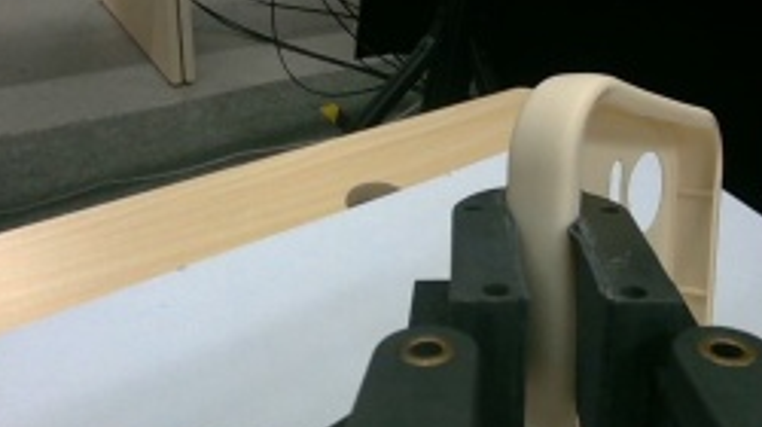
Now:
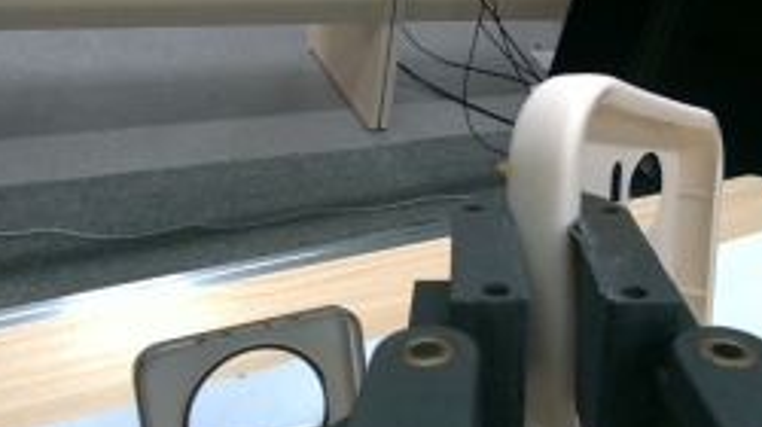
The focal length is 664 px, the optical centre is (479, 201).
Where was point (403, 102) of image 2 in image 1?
[212, 50]
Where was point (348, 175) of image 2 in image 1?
[148, 138]
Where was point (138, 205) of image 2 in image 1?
out of view
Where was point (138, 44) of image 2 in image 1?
out of view
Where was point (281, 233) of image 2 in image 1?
[65, 213]
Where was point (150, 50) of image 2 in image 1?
out of view
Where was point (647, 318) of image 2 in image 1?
on the gripper
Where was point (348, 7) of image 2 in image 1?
out of view
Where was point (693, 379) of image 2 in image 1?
on the gripper
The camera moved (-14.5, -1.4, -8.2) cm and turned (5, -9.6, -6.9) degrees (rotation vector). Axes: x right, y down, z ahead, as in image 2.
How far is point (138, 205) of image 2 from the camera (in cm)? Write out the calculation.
Match in image 1: out of view, so can't triangulate
Estimated depth ≈ 145.1 cm
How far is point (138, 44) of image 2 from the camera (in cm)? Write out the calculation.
Match in image 1: out of view, so can't triangulate
Estimated depth ≈ 204.5 cm
